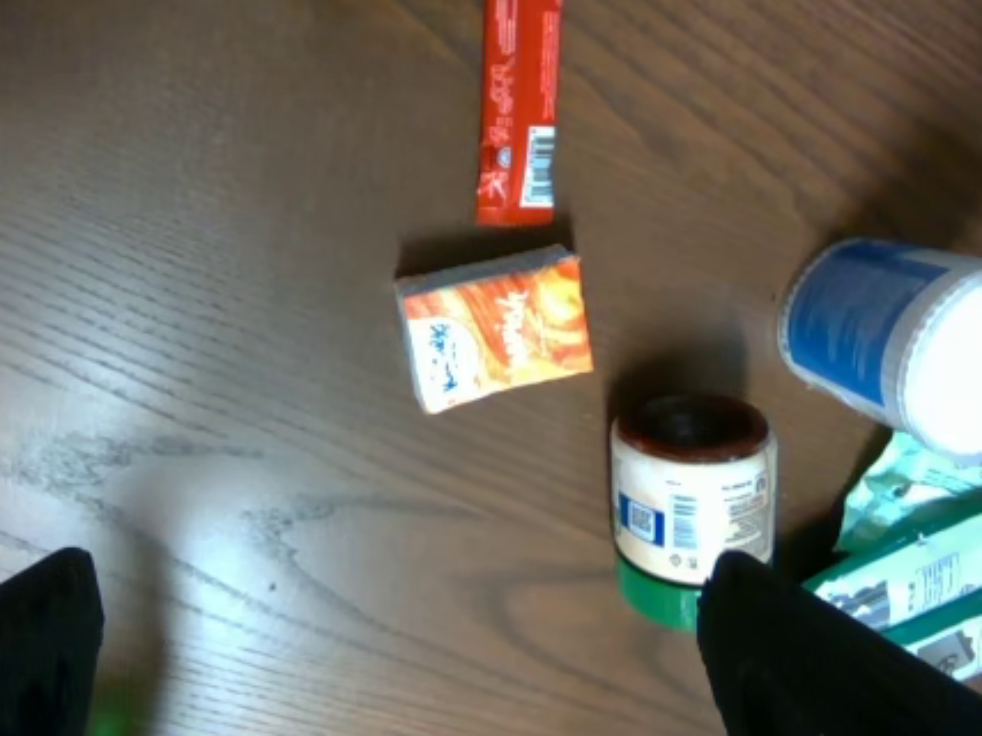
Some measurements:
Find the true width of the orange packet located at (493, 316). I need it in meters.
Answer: 0.071 m
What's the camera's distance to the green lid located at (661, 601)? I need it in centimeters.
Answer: 32.1 cm.
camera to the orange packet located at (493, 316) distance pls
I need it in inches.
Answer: That's 11.5 in.
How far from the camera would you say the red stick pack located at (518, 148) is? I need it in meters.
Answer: The red stick pack located at (518, 148) sits about 0.297 m away.
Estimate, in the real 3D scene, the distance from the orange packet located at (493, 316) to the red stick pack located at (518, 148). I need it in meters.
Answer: Close to 0.068 m.
